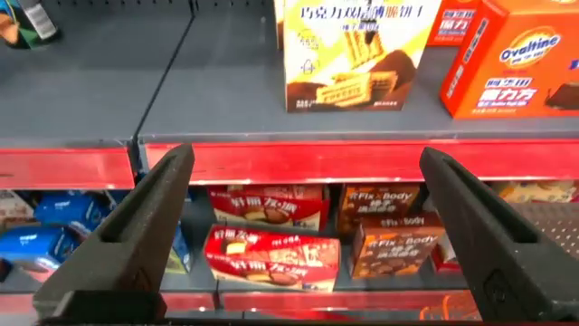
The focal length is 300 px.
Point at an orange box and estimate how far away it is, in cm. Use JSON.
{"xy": [511, 54], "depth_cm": 24.9}
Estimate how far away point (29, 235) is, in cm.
43.7
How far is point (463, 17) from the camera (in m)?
0.392
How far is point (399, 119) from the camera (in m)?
0.296
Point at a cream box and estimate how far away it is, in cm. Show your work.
Pixel: (352, 45)
Opposite edges: (284, 56), (421, 56)
Size in the image = 421 - 284 = 137 px
Actual size ≈ 12.3 cm
Distance from the camera = focal length * actual size / size in the image = 300 * 12.3 / 137 = 26.9 cm
